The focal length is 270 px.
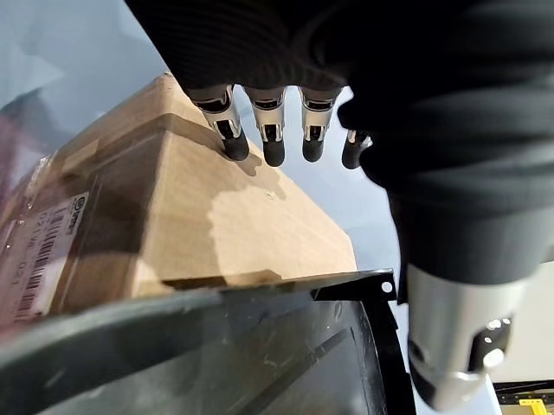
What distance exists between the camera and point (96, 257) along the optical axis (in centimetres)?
11.4

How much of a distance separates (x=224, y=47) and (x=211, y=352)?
0.095 meters

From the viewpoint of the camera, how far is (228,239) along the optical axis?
0.142m

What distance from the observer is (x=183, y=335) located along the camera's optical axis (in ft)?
0.277

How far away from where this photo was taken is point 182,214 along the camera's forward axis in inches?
4.74

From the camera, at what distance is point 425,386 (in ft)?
0.266

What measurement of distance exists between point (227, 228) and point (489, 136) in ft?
0.388

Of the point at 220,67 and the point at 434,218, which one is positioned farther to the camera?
the point at 220,67

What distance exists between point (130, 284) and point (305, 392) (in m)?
0.103

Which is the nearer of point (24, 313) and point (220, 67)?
point (220, 67)

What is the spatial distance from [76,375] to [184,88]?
0.093 m

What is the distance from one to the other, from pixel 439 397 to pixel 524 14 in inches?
3.62

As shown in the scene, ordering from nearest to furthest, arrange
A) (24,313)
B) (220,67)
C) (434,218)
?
(434,218) < (220,67) < (24,313)

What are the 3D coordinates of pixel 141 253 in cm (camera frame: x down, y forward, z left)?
(1.1, 10.0, 5.2)

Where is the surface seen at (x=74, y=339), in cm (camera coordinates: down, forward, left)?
(2.6, 6.1, 4.7)

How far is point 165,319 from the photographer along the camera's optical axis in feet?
0.260

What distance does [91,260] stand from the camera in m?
0.115

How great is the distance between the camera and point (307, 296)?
154 mm

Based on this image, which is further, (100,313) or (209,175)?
(209,175)

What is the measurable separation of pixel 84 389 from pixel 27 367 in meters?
0.014

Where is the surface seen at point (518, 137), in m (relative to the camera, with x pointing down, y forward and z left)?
(-0.015, 0.047, -0.040)

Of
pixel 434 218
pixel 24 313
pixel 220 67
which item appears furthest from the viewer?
pixel 24 313

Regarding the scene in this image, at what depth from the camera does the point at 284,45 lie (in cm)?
6.6
